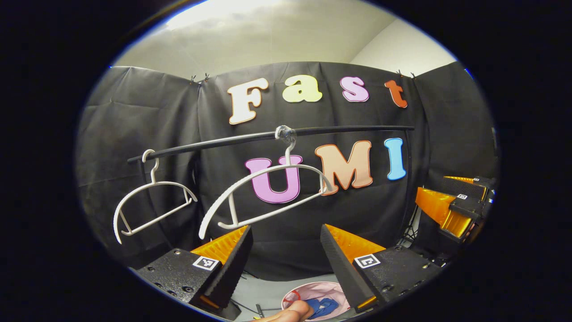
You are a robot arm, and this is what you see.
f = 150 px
**i need the depth for the spot at (323,256)
1. 73 cm 2. 24 cm 3. 42 cm**
1

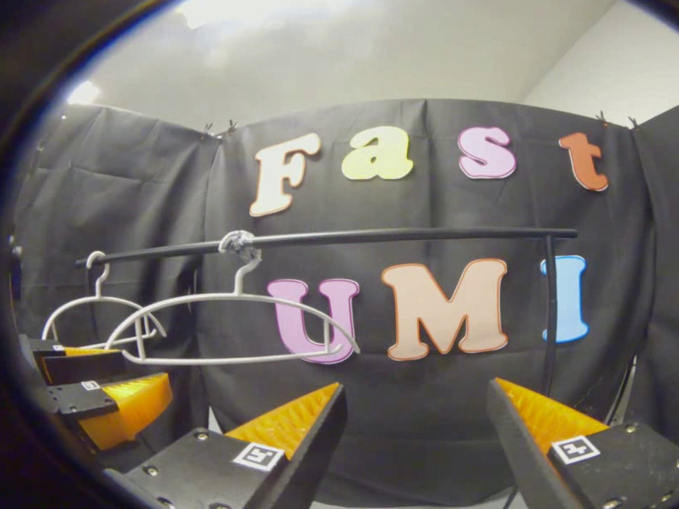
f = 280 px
**i need the depth for the spot at (472,244)
1. 111 cm 2. 68 cm**
2

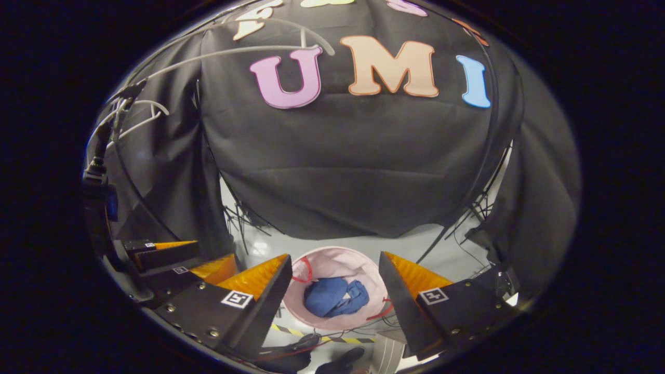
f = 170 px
**i need the depth for the floor @ (415,244)
1. 11 cm 2. 103 cm 3. 23 cm 4. 48 cm**
2

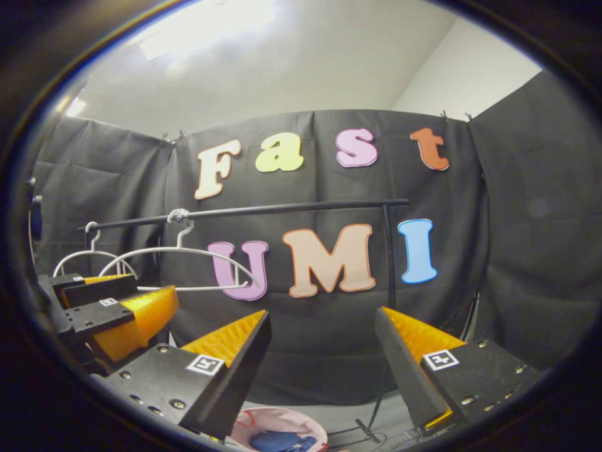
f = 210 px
**i need the depth for the spot at (331,150)
1. 206 cm 2. 86 cm 3. 133 cm 4. 318 cm**
2

